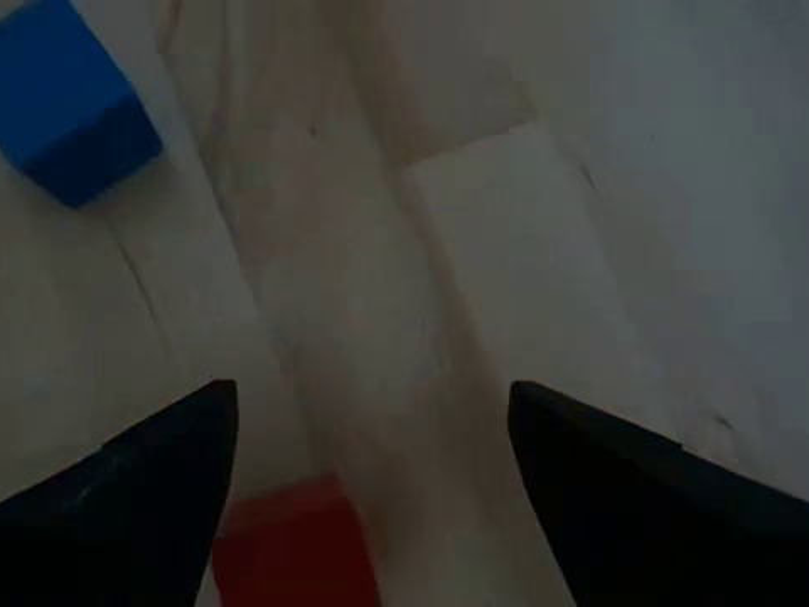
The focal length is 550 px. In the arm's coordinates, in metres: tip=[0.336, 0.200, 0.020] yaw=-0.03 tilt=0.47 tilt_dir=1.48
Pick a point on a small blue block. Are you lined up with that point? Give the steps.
Small blue block: pixel (37, 76)
Spot straight below the gripper: (362, 391)
Gap right in the picture ≈ -0.072 m
Gap up in the picture ≈ 0.068 m
Picture right, in the arm's axes = (cos(yaw), sin(yaw)) = (cos(-0.03), sin(-0.03)) = (1.000, -0.030)
Picture up, in the arm's axes = (-sin(yaw), cos(yaw)) = (0.030, 1.000)
Move = gap right · picture right + gap up · picture up = -0.072 · (1.000, -0.030) + 0.068 · (0.030, 1.000) = (-0.070, 0.070) m
Goal = tip + move = (0.336, 0.200) + (-0.070, 0.070) = (0.266, 0.270) m
Length of the move = √((-0.070)² + 0.070²) = 0.099 m
Lined up (within 0.02 m)? 0.099 ≥ 0.02, so no
